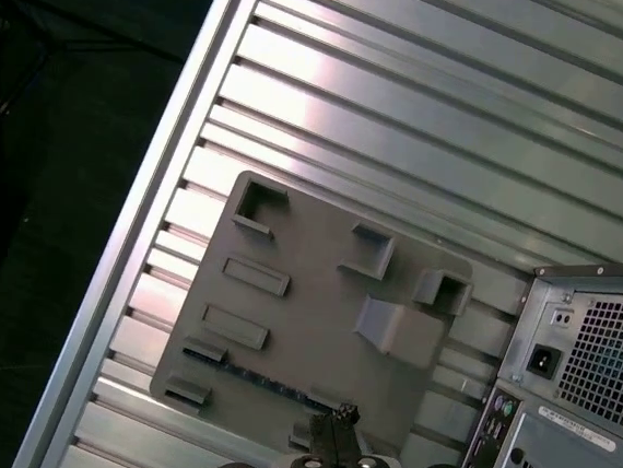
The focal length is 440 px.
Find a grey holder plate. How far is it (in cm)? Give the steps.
Location: (306, 317)
Opposite edges: (194, 281), (425, 377)
Span in pixels = sqrt((425 - 194)^2 + (377 - 281)^2) = 250 px
Physical span ≈ 21.3 cm
Distance from the camera = focal length * physical span / span in pixels = 440 * 21.3 / 250 = 37.5 cm
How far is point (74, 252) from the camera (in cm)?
118.1
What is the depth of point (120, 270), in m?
0.375
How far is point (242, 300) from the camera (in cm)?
36.5
